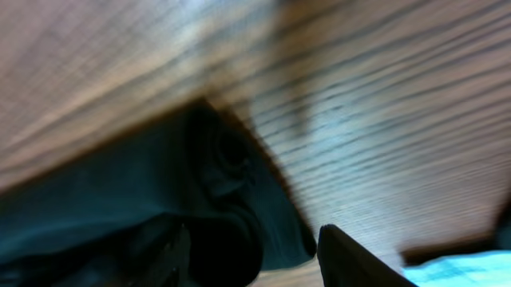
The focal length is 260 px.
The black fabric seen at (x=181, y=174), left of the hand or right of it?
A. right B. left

B

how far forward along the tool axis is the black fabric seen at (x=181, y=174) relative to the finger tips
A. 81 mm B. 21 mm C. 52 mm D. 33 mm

D

